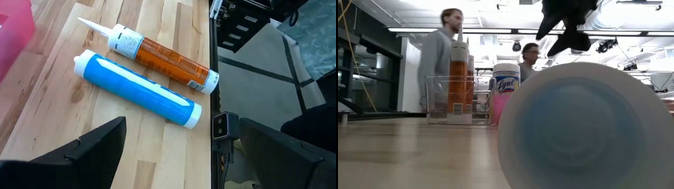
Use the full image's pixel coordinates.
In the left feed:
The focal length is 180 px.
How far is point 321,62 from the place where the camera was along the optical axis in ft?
6.269

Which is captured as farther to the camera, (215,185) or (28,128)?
(215,185)

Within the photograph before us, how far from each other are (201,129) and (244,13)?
1.488 feet

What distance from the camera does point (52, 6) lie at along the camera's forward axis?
361 millimetres

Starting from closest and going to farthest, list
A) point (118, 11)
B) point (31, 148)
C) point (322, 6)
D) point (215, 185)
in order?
point (31, 148) → point (215, 185) → point (118, 11) → point (322, 6)

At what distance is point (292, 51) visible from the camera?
7.057 feet

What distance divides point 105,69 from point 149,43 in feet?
0.325

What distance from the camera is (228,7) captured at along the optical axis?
0.583 meters

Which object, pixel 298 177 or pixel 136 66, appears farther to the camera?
pixel 136 66

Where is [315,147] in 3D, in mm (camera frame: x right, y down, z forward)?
(58, 21, 68)

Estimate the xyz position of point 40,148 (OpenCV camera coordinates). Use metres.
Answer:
(-0.184, 0.078, 0.256)

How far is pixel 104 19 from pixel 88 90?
0.173 m

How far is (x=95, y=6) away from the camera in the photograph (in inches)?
15.58

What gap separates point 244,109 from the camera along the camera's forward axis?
1.531m

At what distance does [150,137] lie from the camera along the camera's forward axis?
12.28 inches

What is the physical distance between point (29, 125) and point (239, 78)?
1.673 meters

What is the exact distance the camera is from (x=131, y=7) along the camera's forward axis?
427mm

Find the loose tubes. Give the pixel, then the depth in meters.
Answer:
[138, 90], 0.292 meters
